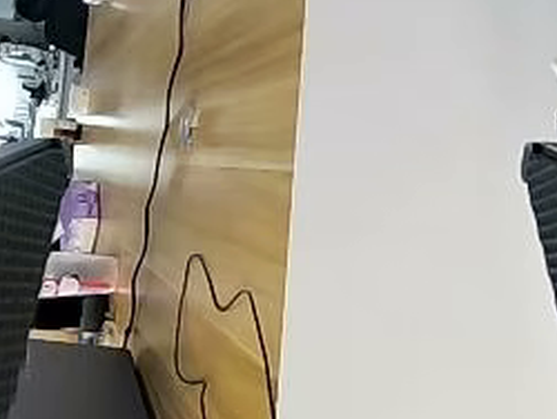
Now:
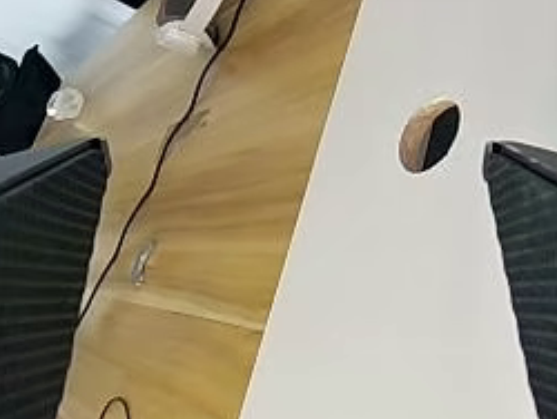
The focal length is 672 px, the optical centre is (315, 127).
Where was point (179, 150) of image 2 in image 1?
[194, 6]
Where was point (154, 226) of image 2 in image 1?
[190, 87]
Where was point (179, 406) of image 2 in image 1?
[241, 254]
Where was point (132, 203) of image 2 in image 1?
[168, 71]
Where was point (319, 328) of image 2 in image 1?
[339, 157]
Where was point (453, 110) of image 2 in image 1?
out of view
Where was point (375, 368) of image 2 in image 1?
[393, 187]
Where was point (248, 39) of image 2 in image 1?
out of view
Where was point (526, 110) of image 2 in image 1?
out of view
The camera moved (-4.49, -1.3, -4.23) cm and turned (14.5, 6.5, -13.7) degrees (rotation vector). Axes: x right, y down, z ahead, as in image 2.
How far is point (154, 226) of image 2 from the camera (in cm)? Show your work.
Same point in image 1: (190, 87)
Lens distortion: small
Corrected for the turn = (190, 87) rotated by (-14.5, -6.5, 13.7) degrees = (100, 219)
Parallax in x = 100 − 154 = -54 px
Pixels from centre = 100 − 315 = -215 px
Depth = (focal length × move right − pixels from centre × move ahead) / parallax = (672 × (-4.49) − (-215) × (-4.23)) / (-54) = (-3017.28 − 909.45) / (-54) = -3926.73 / (-54) = 72.7 cm
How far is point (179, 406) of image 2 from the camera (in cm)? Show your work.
Same point in image 1: (241, 254)
Lens distortion: small
Corrected for the turn = (241, 254) rotated by (-14.5, -6.5, 13.7) degrees = (100, 413)
Parallax in x = 100 − 179 = -79 px
Pixels from centre = 100 − 315 = -215 px
Depth = (focal length × move right − pixels from centre × move ahead) / parallax = (672 × (-4.49) − (-215) × (-4.23)) / (-79) = (-3017.28 − 909.45) / (-79) = -3926.73 / (-79) = 49.7 cm
